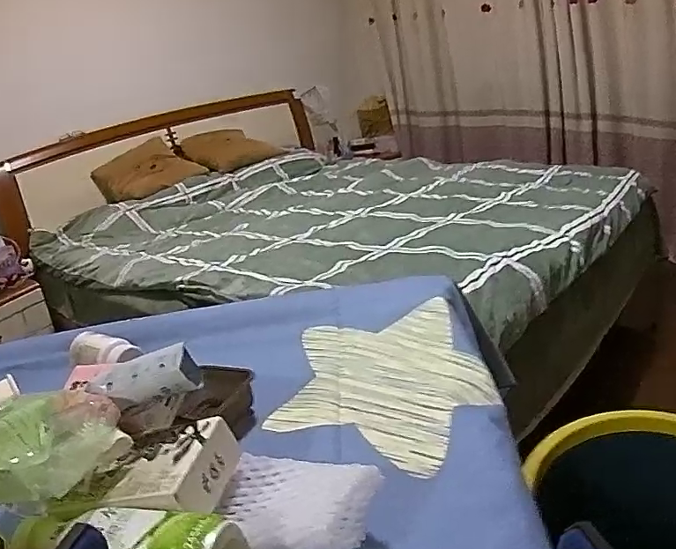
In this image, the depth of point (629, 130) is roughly 2.6 m.
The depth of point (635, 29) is 2.4 m.
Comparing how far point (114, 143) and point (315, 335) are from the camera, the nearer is point (315, 335).
